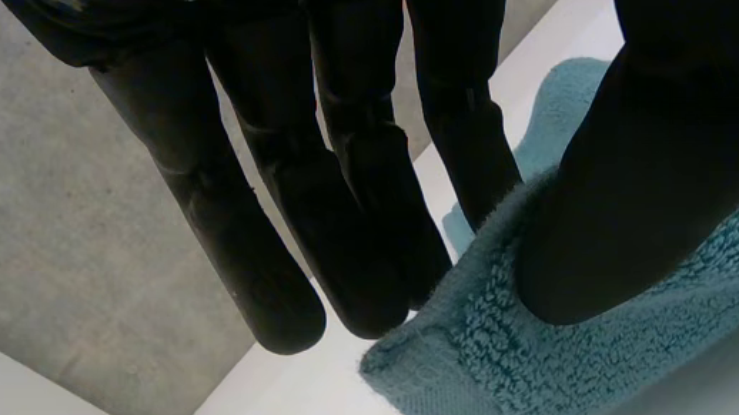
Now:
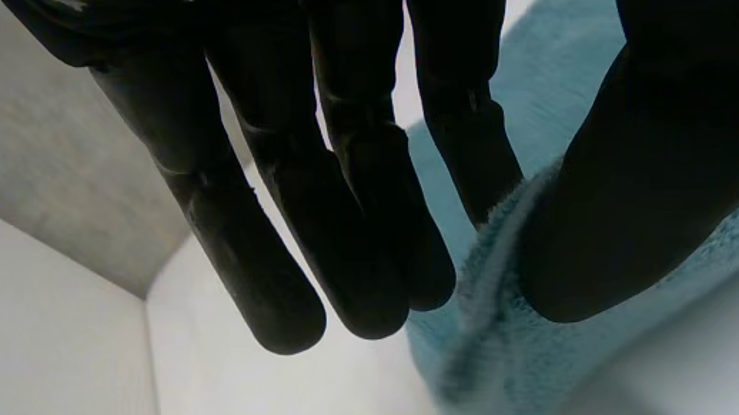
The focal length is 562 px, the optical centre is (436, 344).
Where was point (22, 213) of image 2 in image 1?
[50, 358]
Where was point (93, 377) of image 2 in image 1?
out of view
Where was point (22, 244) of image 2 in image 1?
[42, 393]
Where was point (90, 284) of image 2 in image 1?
out of view
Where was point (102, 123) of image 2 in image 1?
[139, 264]
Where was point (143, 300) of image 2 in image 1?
out of view
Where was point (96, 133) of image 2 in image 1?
[133, 274]
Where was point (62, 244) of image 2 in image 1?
[88, 390]
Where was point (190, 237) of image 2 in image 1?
[224, 379]
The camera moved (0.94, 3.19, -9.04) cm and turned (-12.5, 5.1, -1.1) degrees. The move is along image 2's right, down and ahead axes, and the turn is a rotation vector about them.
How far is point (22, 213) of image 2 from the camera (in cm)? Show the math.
In image 1: (50, 358)
Lens distortion: small
Without the rotation = (50, 358) rotated by (12.5, -5.1, 1.1) degrees = (-37, 222)
Parallax in x = -37 - 22 = -59 px
Pixels from centre = -37 - 436 = -473 px
Depth = (focal length · move right - pixels from centre · move ahead) / parallax = (562 · 0.94 - (-473) · (-9.04)) / (-59) = (528.28 - 4275.92) / (-59) = -3747.64 / (-59) = 63.5 cm
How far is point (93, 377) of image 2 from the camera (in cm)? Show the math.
In image 1: out of view, so can't triangulate
Depth by eye ≈ 49.9 cm
